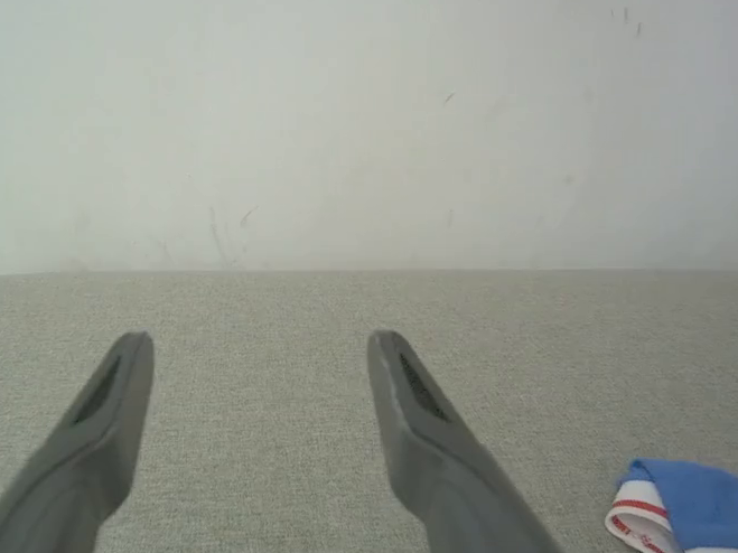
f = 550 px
For the spot at <290, 487> versus the spot at <710, 253>, closer to the camera is the spot at <290, 487>.
The spot at <578, 539> and the spot at <596, 121> differ in depth, and the closer of them is the spot at <578, 539>.
In this image, the depth of the spot at <456, 82> is roughly 56.3 cm.
As the crow flies, the spot at <710, 253> to the spot at <596, 121> is 26.0 cm.
